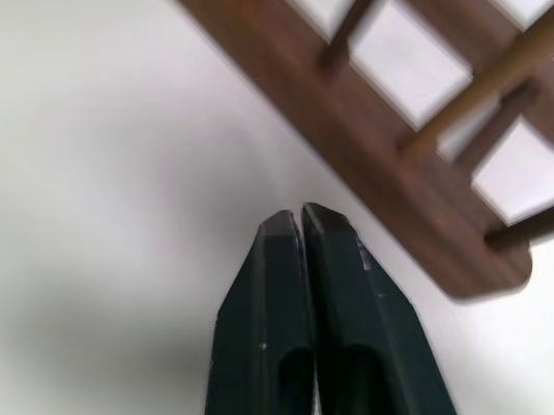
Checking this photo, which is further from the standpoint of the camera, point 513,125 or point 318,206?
point 513,125

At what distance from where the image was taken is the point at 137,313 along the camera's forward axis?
0.099 meters

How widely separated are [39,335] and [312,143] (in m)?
0.097

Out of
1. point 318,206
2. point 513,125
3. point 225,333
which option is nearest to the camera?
point 225,333

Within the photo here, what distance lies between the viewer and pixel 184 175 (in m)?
0.120

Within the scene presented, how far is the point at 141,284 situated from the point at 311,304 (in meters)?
0.051

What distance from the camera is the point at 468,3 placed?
0.179 metres

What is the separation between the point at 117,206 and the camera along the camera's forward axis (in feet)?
0.361

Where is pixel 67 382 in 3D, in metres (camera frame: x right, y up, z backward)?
(-0.046, -0.038, -0.088)

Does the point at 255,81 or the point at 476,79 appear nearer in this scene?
the point at 476,79

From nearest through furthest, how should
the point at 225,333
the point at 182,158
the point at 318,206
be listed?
1. the point at 225,333
2. the point at 318,206
3. the point at 182,158

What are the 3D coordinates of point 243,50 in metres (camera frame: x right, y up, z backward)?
(-0.011, 0.054, -0.138)

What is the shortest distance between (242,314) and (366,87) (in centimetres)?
9.2

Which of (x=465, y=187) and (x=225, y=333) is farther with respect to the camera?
(x=465, y=187)

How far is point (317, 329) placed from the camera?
68 mm

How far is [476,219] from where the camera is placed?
0.402 feet

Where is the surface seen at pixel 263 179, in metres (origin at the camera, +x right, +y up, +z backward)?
(-0.004, 0.009, -0.128)

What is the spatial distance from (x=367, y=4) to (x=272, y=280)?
0.076 m

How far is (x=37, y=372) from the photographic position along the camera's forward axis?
8.9cm

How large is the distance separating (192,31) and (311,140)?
0.058m

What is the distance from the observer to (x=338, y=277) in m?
0.068

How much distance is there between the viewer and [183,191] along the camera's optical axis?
0.118 m
